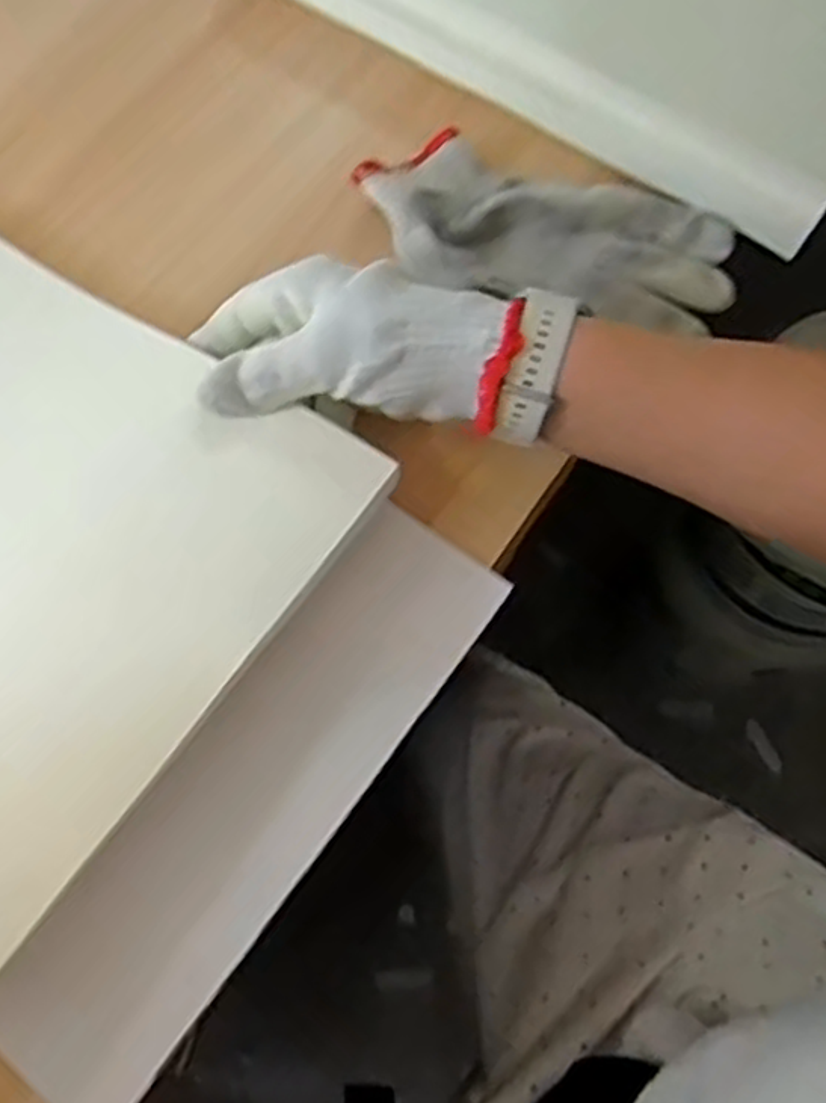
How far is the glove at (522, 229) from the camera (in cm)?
50.5
